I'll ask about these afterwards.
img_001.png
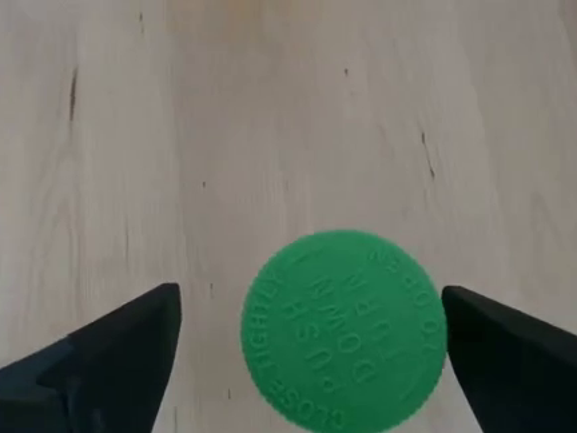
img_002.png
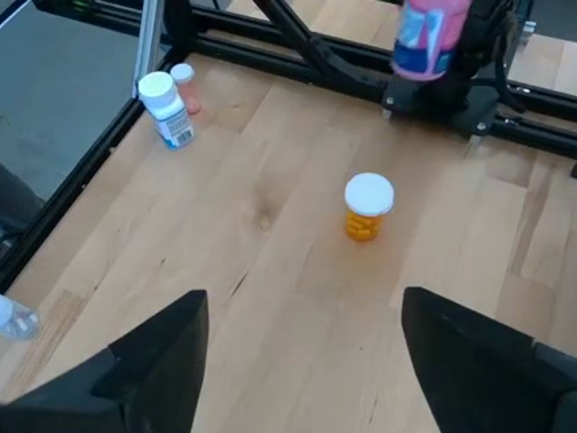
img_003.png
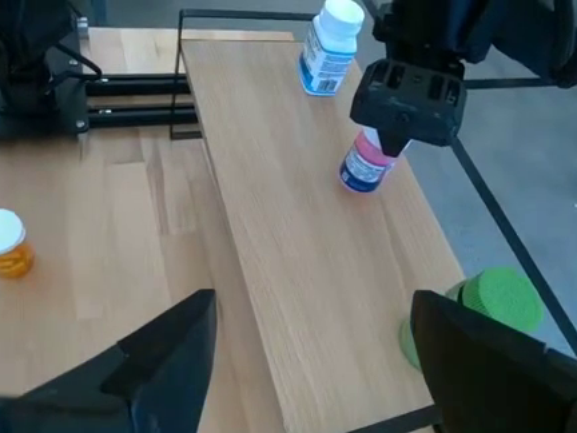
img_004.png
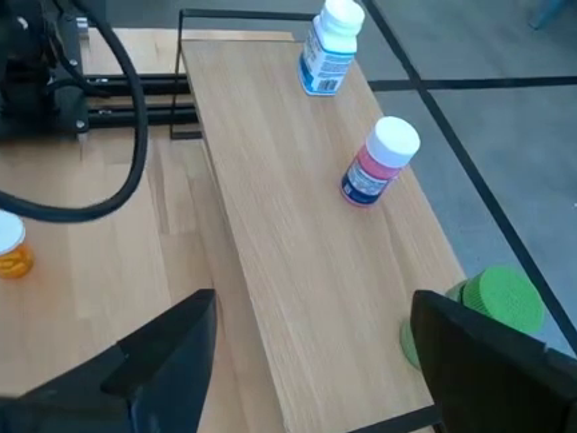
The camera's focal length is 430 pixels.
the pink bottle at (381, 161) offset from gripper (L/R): 7.8cm to the right
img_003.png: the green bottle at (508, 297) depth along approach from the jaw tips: 13.0cm
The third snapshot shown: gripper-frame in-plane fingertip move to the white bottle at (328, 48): 4.4cm to the right / 7.9cm up
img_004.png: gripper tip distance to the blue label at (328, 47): 35.8cm
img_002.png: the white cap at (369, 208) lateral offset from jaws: 8.1cm to the right
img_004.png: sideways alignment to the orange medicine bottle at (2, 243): 24.8cm to the left
